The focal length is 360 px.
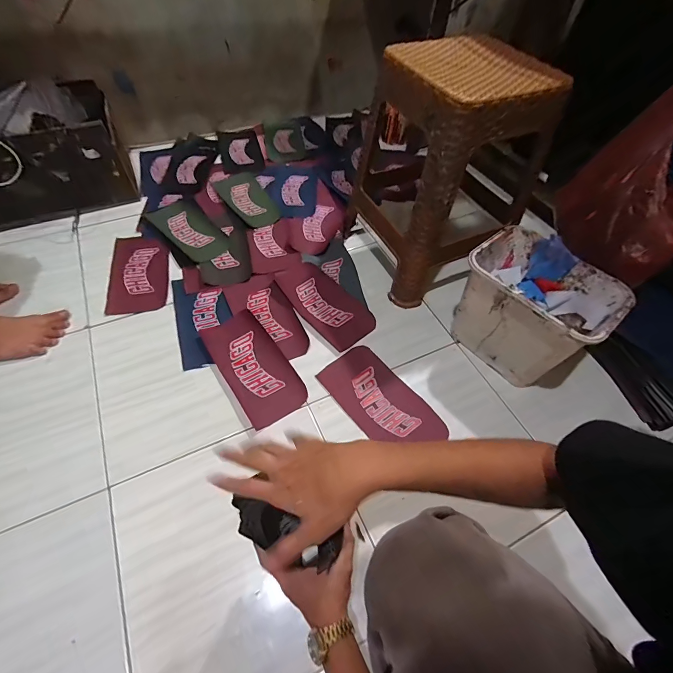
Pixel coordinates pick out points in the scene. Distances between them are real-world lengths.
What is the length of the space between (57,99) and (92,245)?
18.32 inches

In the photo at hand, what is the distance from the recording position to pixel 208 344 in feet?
2.680

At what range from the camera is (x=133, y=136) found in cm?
131.0

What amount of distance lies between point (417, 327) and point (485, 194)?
1.439 feet

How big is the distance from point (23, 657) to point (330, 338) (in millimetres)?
821

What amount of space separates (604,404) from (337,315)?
0.663 metres

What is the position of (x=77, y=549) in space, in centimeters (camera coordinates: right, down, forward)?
(-54.3, 44.6, 74.8)

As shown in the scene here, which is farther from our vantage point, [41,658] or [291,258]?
[291,258]

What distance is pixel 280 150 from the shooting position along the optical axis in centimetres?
135.9

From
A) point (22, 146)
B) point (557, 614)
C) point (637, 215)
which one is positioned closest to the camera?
point (557, 614)

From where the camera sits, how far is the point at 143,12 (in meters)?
1.060

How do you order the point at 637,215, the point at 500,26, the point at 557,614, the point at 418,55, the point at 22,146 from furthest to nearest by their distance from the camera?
the point at 500,26 > the point at 22,146 > the point at 418,55 > the point at 637,215 > the point at 557,614

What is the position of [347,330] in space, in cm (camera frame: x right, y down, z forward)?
(2.7, -1.4, 88.4)

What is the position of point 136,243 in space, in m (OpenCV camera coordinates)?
(-0.577, -0.270, 1.032)

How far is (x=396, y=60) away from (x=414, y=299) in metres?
0.500

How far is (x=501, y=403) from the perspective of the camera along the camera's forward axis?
31.65 inches

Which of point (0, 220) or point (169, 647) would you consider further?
point (0, 220)

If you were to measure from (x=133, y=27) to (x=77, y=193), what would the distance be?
0.549m

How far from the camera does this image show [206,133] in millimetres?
1423

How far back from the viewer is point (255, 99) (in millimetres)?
1387

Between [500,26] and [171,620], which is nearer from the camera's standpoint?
[171,620]

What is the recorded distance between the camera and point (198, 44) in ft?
3.862

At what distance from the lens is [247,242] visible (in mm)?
1051
